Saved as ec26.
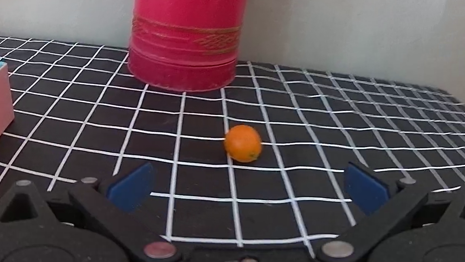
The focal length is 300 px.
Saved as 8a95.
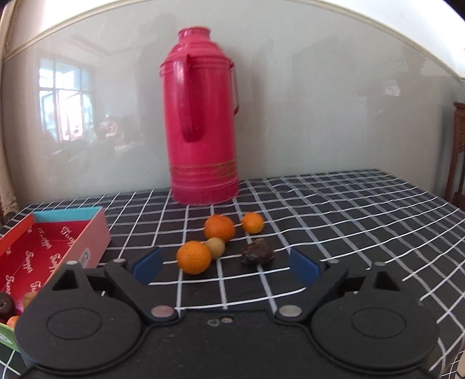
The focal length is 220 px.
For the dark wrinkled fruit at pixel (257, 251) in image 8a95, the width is three centimetres.
